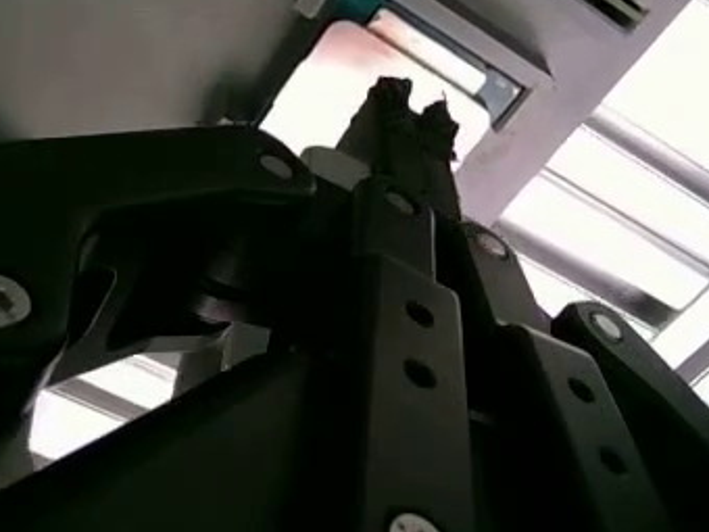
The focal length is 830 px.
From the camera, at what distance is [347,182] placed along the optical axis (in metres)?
0.135

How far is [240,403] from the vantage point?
8.0cm

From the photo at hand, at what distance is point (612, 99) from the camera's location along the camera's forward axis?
0.202 m

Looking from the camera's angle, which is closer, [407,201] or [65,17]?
[407,201]

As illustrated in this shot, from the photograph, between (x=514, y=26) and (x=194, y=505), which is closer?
(x=194, y=505)

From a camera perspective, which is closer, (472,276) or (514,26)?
(472,276)

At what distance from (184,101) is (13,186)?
113 millimetres

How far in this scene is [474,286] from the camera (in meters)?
0.117

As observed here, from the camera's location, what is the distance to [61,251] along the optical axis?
0.082 m

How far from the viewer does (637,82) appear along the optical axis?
200mm

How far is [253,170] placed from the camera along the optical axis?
0.110 metres

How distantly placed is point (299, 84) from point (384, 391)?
0.364 ft

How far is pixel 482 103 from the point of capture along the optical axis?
182 mm

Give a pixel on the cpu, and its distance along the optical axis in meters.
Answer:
(365, 65), 0.175 meters

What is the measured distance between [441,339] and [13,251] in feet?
0.151

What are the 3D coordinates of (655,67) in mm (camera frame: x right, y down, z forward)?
(72, -48, 197)

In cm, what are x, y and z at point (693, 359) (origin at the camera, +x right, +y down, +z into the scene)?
(10.2, 2.8, 25.4)

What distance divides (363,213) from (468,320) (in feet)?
0.067
